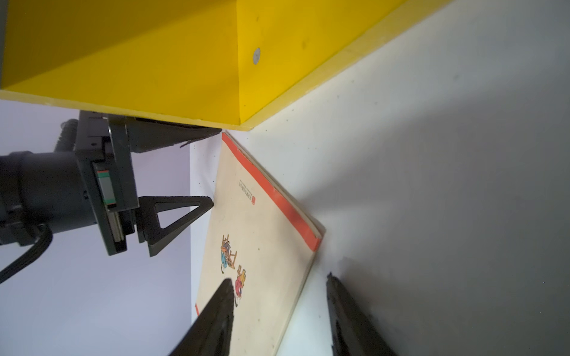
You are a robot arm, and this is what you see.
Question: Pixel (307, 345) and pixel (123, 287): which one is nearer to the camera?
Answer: pixel (307, 345)

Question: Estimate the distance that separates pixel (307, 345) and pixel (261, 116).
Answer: 0.130 metres

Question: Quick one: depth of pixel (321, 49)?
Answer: 0.090 metres

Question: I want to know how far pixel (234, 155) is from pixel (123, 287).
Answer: 0.354 metres

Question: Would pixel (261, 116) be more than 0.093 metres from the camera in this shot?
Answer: yes

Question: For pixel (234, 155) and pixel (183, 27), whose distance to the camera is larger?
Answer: pixel (234, 155)

